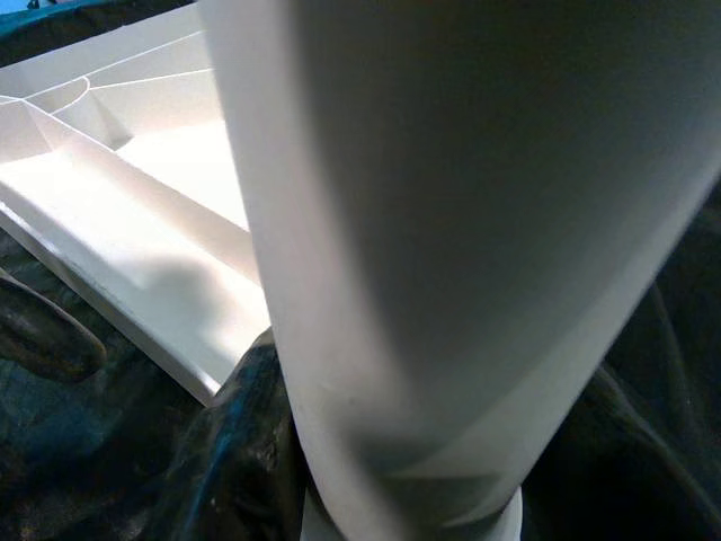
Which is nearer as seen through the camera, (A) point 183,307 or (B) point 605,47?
(B) point 605,47

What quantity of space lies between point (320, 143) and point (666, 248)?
4.4 cm

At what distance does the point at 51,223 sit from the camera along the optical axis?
203 millimetres

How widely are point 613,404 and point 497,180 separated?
0.038 m

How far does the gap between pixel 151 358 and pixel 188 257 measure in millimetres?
48

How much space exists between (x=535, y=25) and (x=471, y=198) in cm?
1.5

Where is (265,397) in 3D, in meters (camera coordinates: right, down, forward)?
(-0.013, 0.018, 0.062)

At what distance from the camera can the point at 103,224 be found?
20.0 cm

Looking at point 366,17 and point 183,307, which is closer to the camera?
point 366,17

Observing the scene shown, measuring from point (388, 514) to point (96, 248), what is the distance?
0.581ft

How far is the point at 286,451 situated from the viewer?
6.1cm

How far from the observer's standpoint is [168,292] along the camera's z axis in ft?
0.544

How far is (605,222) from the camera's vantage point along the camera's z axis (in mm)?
46

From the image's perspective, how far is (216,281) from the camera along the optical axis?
16.7 cm

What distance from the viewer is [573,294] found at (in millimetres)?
51

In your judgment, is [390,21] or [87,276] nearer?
[390,21]

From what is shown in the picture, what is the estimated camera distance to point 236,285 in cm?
16.4

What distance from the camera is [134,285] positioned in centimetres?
17.0

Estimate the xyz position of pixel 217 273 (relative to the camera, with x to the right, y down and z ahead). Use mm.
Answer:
(-54, 3, 170)

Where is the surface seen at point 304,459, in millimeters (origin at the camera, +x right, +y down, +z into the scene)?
(-8, 28, 66)

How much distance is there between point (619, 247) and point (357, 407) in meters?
0.034
